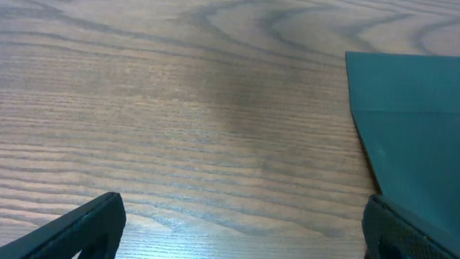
Centering the tool tip on the lid at pixel x=432, y=131 calls for a sideways translation of 23 cm right.
Relative to the camera, the lid at pixel x=432, y=131 sits at a depth of 30 cm.
